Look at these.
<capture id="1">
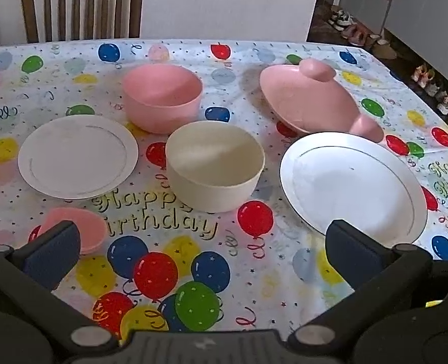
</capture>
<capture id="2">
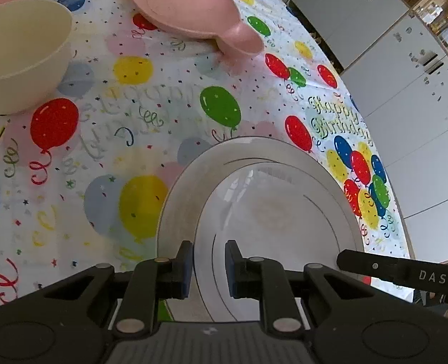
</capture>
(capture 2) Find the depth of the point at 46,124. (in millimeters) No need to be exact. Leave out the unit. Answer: 182
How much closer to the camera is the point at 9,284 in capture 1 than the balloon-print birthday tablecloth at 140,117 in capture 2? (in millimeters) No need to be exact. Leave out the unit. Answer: 150
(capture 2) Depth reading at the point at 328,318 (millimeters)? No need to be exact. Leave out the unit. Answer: 60
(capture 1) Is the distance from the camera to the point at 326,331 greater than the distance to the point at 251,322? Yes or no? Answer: No
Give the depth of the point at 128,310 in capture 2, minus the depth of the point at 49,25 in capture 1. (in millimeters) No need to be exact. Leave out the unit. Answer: -1125
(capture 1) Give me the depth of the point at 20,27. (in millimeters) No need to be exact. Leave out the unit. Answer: 1175
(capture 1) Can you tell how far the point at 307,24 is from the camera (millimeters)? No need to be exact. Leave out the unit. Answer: 1537
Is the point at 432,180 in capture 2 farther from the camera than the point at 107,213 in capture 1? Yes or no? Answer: Yes
